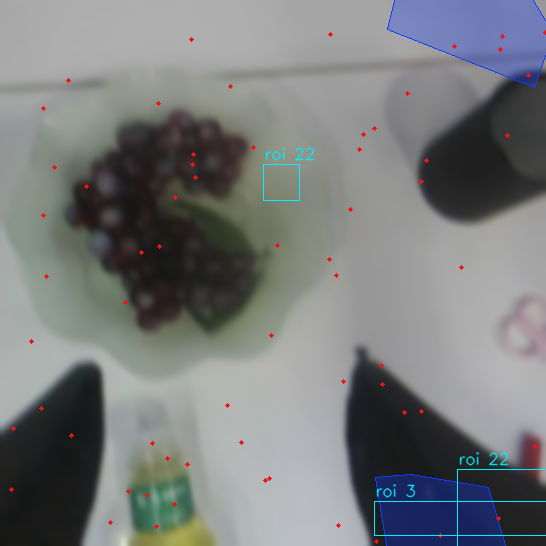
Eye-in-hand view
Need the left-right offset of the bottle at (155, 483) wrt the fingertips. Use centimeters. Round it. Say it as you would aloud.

four centimetres to the left

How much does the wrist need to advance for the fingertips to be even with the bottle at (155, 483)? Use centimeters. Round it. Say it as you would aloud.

eighteen centimetres

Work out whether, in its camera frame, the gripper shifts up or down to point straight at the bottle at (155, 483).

down

